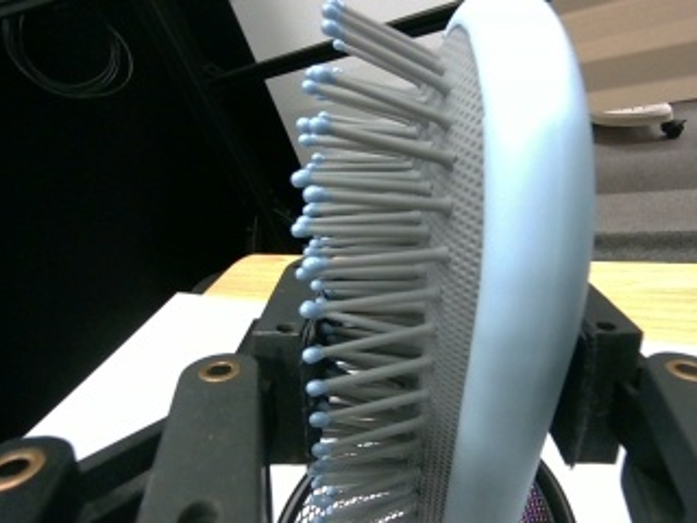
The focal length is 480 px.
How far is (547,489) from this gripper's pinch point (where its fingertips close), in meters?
0.077

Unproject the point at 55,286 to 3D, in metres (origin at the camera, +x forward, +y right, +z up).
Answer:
(1.235, -0.732, -0.063)

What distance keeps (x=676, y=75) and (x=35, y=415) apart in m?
1.729

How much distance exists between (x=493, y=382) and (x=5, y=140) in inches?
54.35

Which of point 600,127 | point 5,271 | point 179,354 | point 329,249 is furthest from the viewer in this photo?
point 600,127

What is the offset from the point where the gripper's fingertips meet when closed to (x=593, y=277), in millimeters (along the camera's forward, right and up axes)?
(228, 166, -6)

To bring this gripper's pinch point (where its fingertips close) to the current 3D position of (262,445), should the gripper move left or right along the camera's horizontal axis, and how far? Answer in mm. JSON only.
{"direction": "left", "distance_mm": 27}

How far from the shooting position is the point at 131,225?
1358 millimetres

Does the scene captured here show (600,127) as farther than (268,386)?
Yes

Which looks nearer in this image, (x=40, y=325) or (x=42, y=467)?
(x=42, y=467)

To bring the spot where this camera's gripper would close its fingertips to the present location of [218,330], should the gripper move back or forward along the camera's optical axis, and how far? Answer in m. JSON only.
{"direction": "forward", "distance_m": 0.334}

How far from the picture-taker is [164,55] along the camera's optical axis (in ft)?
4.247

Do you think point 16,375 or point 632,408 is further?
point 16,375

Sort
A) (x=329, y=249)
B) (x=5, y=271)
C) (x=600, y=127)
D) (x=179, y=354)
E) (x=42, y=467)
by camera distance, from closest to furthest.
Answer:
(x=42, y=467)
(x=329, y=249)
(x=179, y=354)
(x=5, y=271)
(x=600, y=127)

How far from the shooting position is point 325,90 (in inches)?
3.26

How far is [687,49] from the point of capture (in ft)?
3.242

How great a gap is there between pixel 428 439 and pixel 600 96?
1.306 meters

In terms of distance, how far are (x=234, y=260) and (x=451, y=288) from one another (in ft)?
5.178

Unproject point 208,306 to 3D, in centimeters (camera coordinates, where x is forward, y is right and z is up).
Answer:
(48.9, -14.1, -4.5)

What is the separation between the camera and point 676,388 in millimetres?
64

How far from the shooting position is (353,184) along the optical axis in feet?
0.276

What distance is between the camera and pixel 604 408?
0.076 metres

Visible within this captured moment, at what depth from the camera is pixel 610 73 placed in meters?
1.091

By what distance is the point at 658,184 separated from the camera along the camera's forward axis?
53.32 inches

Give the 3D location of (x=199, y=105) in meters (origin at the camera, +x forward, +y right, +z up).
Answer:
(1.323, -0.405, 0.427)

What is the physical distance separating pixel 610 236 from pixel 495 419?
1.393 metres

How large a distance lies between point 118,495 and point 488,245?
0.060 m
